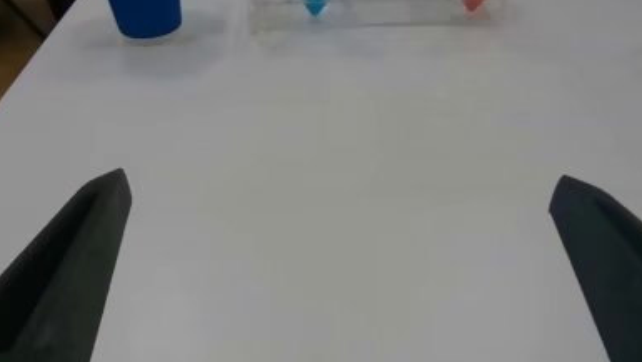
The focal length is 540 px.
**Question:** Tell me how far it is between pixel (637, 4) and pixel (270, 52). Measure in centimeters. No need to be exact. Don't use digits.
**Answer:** Thirty-seven centimetres.

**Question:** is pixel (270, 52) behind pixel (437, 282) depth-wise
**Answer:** Yes.

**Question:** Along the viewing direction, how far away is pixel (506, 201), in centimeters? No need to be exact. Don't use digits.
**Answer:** Thirty-four centimetres.

